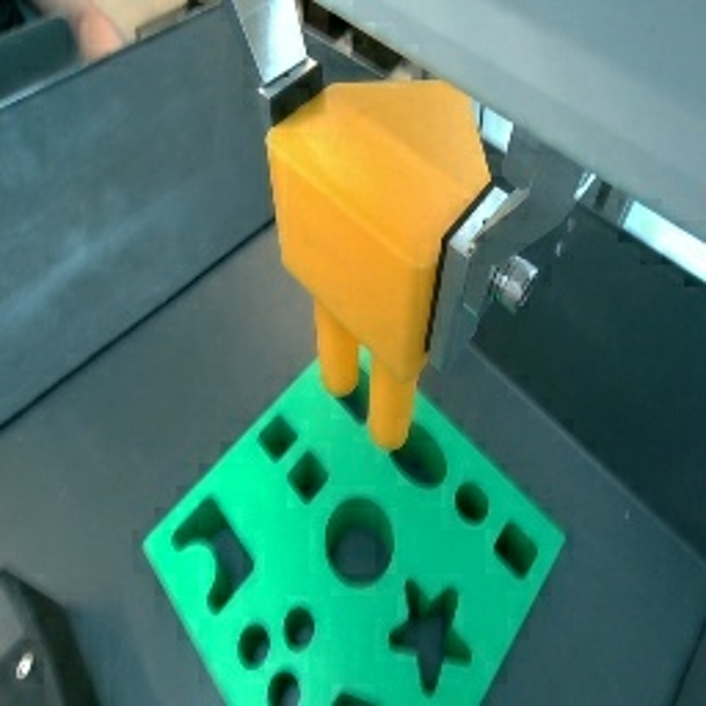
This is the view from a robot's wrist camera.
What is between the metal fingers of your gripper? An orange block with two pegs
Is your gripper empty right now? No, it is holding an orange piece.
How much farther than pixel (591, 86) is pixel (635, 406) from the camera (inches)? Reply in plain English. The distance from the camera to pixel (635, 406) exceeds that to pixel (591, 86) by 11.7 in.
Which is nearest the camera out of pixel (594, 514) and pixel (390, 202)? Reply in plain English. Between pixel (594, 514) and pixel (390, 202), the one closer to the camera is pixel (390, 202).
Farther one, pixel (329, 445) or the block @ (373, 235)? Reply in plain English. Measured from the camera, the farther of pixel (329, 445) and the block @ (373, 235) is pixel (329, 445).
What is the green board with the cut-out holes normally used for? It is normally used for fitting matching shaped pieces into its holes.
